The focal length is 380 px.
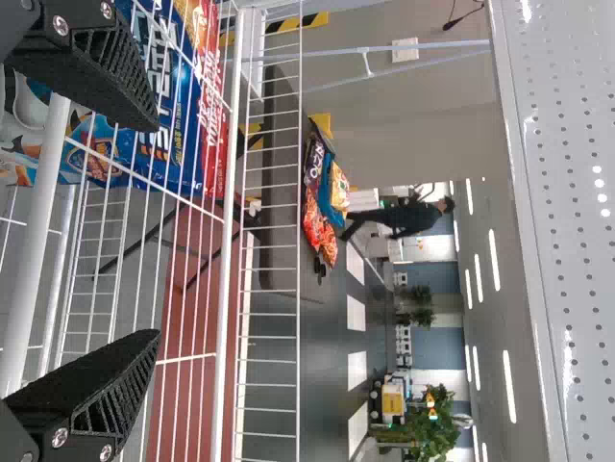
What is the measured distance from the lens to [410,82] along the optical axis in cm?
170.7

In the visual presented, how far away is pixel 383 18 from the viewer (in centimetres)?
185.5

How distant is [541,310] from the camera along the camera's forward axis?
37.6 cm

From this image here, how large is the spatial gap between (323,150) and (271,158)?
0.422 meters

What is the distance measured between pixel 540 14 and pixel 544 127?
5.85 inches

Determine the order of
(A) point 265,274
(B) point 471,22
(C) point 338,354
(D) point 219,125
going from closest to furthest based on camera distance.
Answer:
(D) point 219,125
(A) point 265,274
(B) point 471,22
(C) point 338,354

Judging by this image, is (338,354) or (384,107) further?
(338,354)

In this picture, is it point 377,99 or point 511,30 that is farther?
point 377,99

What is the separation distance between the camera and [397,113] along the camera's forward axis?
5.561 ft

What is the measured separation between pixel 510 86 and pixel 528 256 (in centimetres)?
20.1

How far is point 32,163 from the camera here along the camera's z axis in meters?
0.432

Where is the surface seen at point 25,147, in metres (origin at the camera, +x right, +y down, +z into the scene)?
(-0.322, -0.091, 0.422)

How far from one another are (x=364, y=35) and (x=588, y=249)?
1.780 m

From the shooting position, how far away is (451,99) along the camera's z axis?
1.629 meters

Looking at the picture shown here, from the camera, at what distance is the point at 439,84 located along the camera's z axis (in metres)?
1.661

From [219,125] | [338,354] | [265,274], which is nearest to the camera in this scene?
[219,125]

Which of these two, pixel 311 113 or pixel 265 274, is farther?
pixel 311 113

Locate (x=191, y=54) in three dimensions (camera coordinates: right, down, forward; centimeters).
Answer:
(-14.5, -21.1, 45.6)

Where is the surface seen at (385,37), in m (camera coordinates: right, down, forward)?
(0.358, -0.929, 1.821)

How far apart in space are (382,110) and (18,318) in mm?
1674

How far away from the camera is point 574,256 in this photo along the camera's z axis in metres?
0.380

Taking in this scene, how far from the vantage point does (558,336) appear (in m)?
0.366

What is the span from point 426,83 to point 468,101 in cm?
20.5
